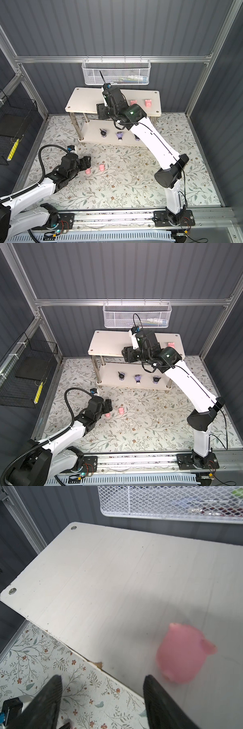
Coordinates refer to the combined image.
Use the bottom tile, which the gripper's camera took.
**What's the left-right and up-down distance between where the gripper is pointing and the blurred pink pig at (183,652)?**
6 centimetres right; 1 centimetre up

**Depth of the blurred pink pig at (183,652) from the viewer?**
10 centimetres

